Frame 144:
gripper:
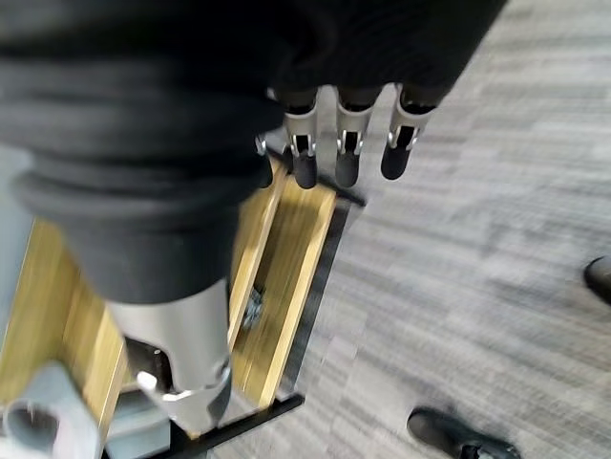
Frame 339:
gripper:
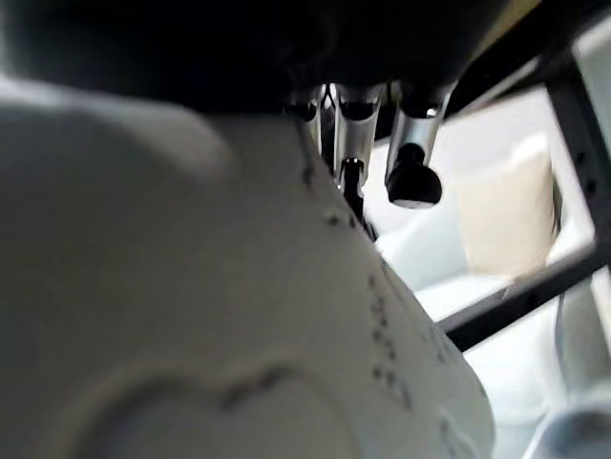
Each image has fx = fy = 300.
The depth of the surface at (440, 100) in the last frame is 9 cm.
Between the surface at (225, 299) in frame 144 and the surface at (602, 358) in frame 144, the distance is 66 cm.
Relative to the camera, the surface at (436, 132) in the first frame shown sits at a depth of 66 cm.
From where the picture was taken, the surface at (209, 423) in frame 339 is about 5 cm away.
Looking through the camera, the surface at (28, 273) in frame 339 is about 5 cm away.
